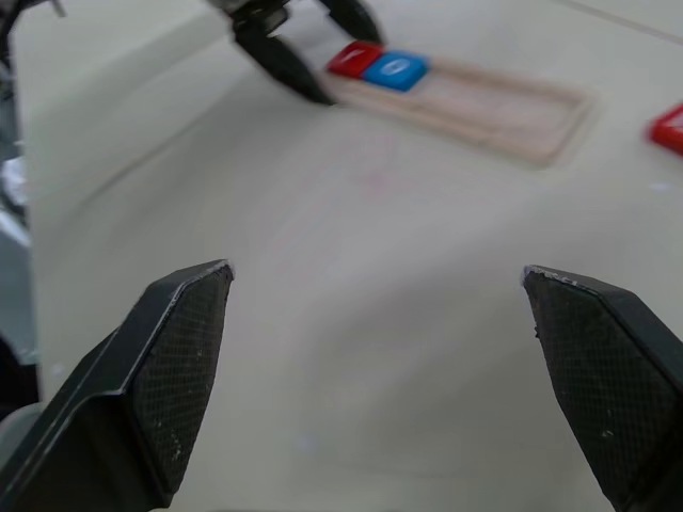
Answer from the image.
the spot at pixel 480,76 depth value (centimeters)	24.9
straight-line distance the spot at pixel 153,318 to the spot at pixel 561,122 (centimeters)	22.0
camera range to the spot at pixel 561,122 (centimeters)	21.3
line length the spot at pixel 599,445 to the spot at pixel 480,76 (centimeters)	23.0
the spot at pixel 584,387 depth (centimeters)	7.6
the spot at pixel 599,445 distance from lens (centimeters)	7.1
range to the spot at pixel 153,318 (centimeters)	6.7
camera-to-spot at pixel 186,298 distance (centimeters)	7.4
